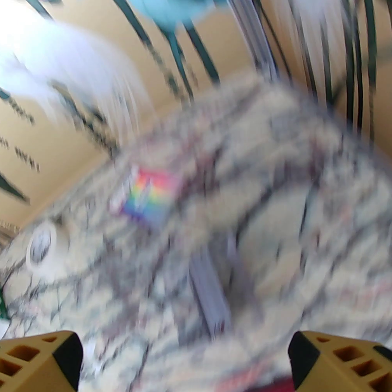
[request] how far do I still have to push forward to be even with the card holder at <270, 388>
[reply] Close to 4.4 centimetres.
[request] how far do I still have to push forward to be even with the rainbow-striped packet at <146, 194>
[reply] Close to 32.7 centimetres.
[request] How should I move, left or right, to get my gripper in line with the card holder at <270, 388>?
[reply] Right, that's it.
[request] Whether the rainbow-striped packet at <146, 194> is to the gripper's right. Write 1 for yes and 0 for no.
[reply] 0
